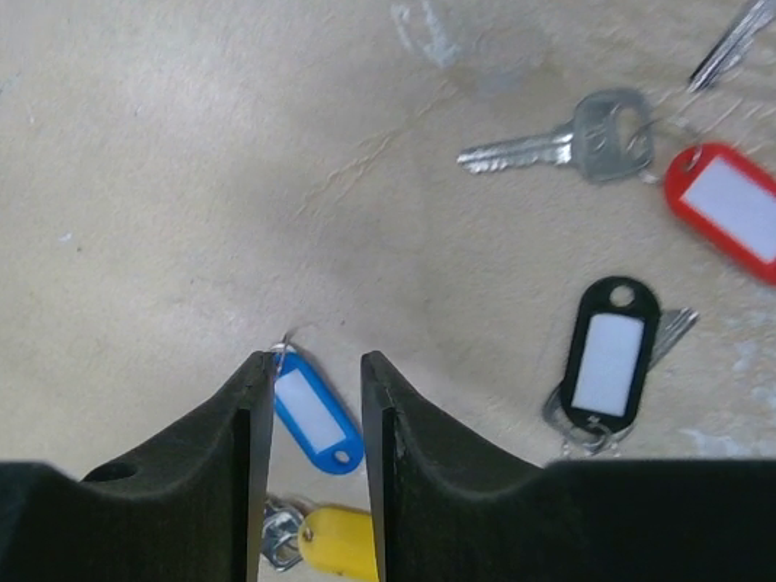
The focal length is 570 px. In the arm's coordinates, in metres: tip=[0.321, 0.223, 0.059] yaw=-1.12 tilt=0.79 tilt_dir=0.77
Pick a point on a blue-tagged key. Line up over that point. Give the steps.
Blue-tagged key: at (308, 409)
Spot straight below the gripper: (358, 328)
Gap right in the picture ≈ -0.018 m
Gap up in the picture ≈ -0.029 m
Picture right, in the arm's axes = (cos(yaw), sin(yaw)) = (cos(-1.12), sin(-1.12)) = (0.436, -0.900)
Picture up, in the arm's axes = (-sin(yaw), cos(yaw)) = (0.900, 0.436)
Move = gap right × picture right + gap up × picture up = -0.018 × (0.436, -0.900) + (-0.029) × (0.900, 0.436) = (-0.034, 0.004) m
Goal = tip + move = (0.321, 0.223) + (-0.034, 0.004) = (0.287, 0.227) m
Distance to move = √((-0.034)² + 0.004²) = 0.034 m
Lined up already (within 0.02 m)? 0.034 ≥ 0.02, so no
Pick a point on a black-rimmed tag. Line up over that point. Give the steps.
Black-rimmed tag: at (619, 309)
Spot straight below the gripper: (358, 328)
Gap right in the picture ≈ 0.079 m
Gap up in the picture ≈ 0.010 m
Picture right, in the arm's axes = (cos(yaw), sin(yaw)) = (cos(-1.12), sin(-1.12)) = (0.436, -0.900)
Picture up, in the arm's axes = (-sin(yaw), cos(yaw)) = (0.900, 0.436)
Move = gap right × picture right + gap up × picture up = 0.079 × (0.436, -0.900) + 0.010 × (0.900, 0.436) = (0.043, -0.067) m
Goal = tip + move = (0.321, 0.223) + (0.043, -0.067) = (0.364, 0.156) m
Distance to move = √(0.043² + (-0.067)²) = 0.080 m
Lined up already (within 0.02 m)? 0.080 ≥ 0.02, so no
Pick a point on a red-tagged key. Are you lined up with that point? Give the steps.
Red-tagged key: at (720, 191)
Spot straight below the gripper: (358, 328)
Gap right in the picture ≈ 0.101 m
Gap up in the picture ≈ 0.045 m
Picture right, in the arm's axes = (cos(yaw), sin(yaw)) = (cos(-1.12), sin(-1.12)) = (0.436, -0.900)
Picture up, in the arm's axes = (-sin(yaw), cos(yaw)) = (0.900, 0.436)
Move = gap right × picture right + gap up × picture up = 0.101 × (0.436, -0.900) + 0.045 × (0.900, 0.436) = (0.085, -0.071) m
Goal = tip + move = (0.321, 0.223) + (0.085, -0.071) = (0.406, 0.152) m
Distance to move = √(0.085² + (-0.071)²) = 0.111 m
Lined up (within 0.02 m)? 0.111 ≥ 0.02, so no
